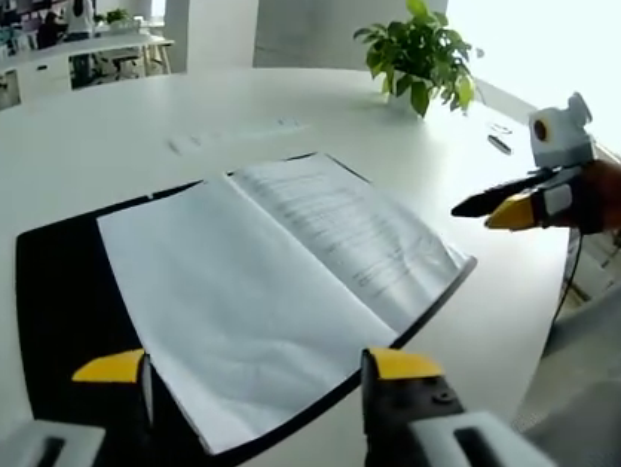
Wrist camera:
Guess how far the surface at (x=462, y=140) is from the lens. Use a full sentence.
Relative to the camera, the surface at (x=462, y=140) sits at a depth of 82 centimeters.

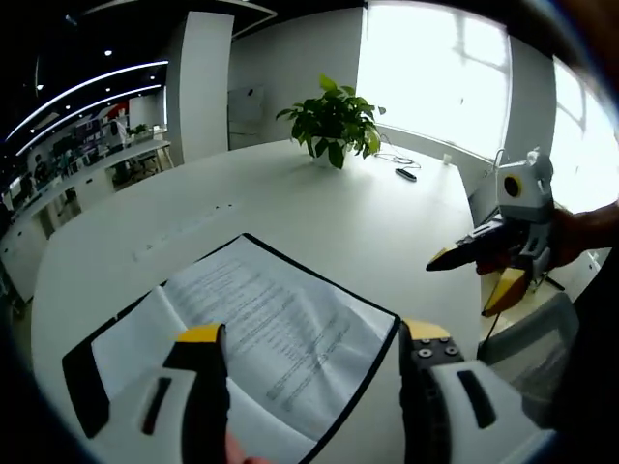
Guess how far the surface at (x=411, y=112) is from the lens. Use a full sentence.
Relative to the camera, the surface at (x=411, y=112) sits at a depth of 179 centimeters.

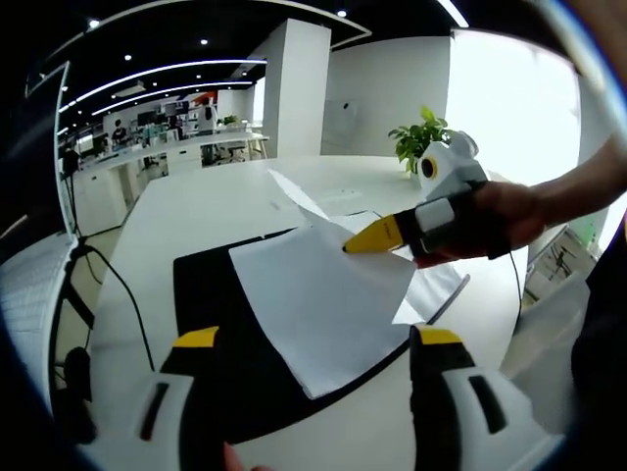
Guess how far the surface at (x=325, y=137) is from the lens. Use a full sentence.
Relative to the camera, the surface at (x=325, y=137) sits at a depth of 355 centimeters.

